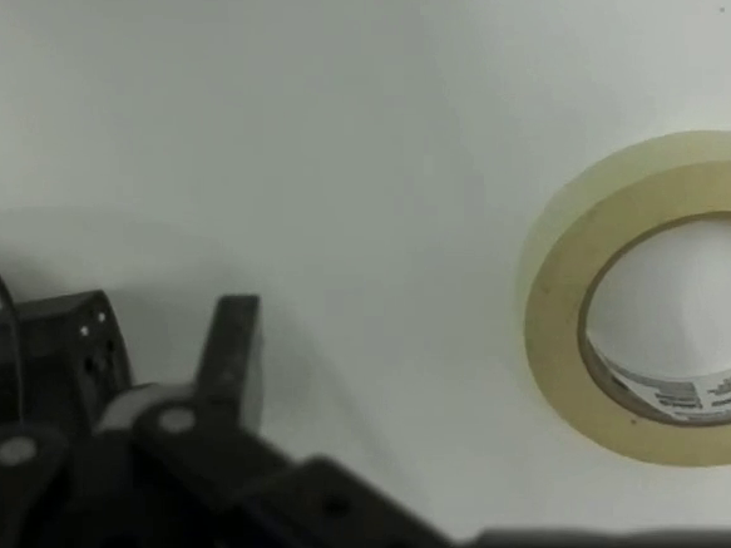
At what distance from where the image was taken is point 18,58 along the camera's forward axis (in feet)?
0.96

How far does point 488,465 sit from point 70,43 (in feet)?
0.73

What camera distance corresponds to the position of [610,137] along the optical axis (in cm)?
29.8

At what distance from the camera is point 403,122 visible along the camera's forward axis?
0.975 ft

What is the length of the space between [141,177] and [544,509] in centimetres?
20.7

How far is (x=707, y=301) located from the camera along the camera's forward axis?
1.067 feet

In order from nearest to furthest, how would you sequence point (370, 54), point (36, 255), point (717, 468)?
1. point (370, 54)
2. point (36, 255)
3. point (717, 468)

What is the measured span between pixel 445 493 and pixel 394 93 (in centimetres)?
17.1

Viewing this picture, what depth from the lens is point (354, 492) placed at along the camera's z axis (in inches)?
3.79

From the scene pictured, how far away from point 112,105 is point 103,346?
8.7 cm

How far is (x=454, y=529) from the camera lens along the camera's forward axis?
0.39 meters

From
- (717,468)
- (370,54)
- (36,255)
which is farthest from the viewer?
(717,468)

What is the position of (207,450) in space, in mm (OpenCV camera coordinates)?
(-19, 21, 110)

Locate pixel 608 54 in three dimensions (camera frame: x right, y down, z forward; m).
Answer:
(0.075, -0.068, 0.282)

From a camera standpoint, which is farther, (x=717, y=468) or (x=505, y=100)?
(x=717, y=468)

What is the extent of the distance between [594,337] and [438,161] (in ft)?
0.30

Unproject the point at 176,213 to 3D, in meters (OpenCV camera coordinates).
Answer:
(-0.066, -0.021, 0.319)

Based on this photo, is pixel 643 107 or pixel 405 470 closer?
pixel 643 107

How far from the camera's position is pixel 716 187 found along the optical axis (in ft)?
0.94

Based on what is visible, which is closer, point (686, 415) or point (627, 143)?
point (627, 143)

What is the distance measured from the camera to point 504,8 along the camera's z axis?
27.6cm

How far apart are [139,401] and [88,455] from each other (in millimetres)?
228

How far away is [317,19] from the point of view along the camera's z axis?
0.28m
